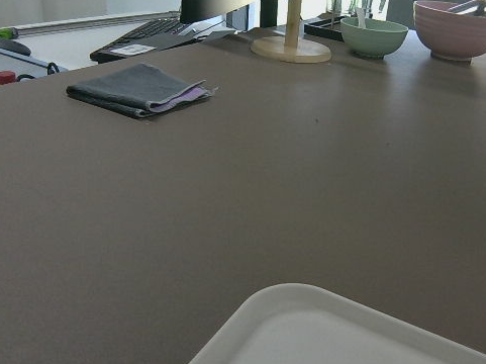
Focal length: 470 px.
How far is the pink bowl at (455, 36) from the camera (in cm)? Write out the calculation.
Real size ≈ 9.3 cm
Edge pixels: (449, 58), (460, 14)
Size in the image = √((460 − 449)² + (58 − 14)²) = 45 px
Distance from the camera = focal length × real size ÷ size in the image = 470 × 9.3 ÷ 45 = 97.1 cm
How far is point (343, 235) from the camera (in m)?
0.357
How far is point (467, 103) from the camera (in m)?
0.702
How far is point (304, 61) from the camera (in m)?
0.821
